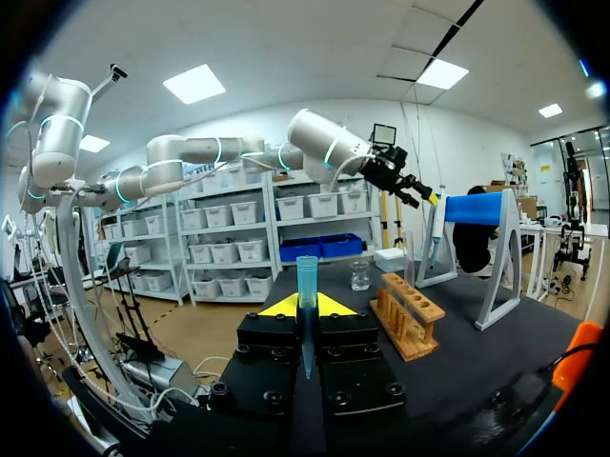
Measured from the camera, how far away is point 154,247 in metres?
2.569

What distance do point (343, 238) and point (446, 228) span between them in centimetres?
190.8

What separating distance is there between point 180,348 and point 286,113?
305.7 centimetres

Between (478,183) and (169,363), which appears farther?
(478,183)

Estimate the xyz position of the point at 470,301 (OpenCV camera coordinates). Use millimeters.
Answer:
(411, 201, 358)

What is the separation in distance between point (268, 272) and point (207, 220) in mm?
968

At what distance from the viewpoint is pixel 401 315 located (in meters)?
0.308

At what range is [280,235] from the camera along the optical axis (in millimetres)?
2486

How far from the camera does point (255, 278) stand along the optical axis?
84.90 inches

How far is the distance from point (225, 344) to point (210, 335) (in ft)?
0.770

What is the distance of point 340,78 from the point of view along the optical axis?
201.7 cm

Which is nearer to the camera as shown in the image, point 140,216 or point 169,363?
point 169,363

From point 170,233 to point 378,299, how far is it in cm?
262.8

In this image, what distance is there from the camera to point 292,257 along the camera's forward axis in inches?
80.07

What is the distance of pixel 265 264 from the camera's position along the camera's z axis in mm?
2081

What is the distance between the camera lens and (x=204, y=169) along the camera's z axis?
2554 mm

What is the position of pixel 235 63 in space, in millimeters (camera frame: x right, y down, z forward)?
(-757, -1654, 1500)

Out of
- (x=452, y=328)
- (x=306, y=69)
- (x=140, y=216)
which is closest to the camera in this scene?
(x=452, y=328)

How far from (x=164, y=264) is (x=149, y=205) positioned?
83.8cm

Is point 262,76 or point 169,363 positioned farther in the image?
point 262,76

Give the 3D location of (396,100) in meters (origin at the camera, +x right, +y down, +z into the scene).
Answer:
(1.361, -1.905, 2.509)

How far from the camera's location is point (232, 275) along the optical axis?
2369 millimetres

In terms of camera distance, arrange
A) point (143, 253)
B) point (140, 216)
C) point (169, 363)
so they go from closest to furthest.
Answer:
point (169, 363), point (143, 253), point (140, 216)
